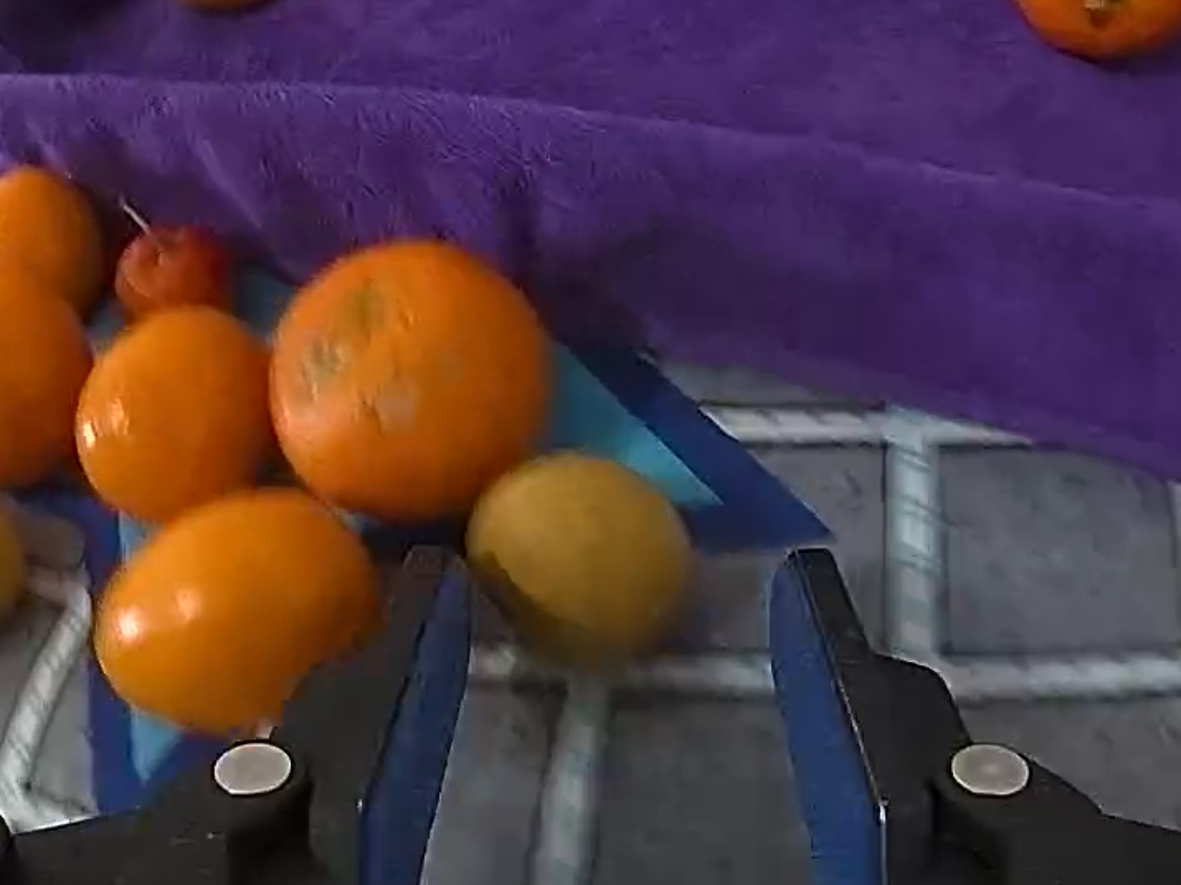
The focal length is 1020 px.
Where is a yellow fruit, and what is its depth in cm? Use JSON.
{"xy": [577, 547], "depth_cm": 12.0}
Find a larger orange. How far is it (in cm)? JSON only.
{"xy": [412, 367], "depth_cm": 13.0}
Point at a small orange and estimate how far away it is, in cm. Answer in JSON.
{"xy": [255, 583], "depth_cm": 11.6}
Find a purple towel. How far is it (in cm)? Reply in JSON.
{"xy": [649, 10], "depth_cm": 21.1}
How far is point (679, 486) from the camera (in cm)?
14.5
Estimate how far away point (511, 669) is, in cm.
13.0
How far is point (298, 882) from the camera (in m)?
0.07
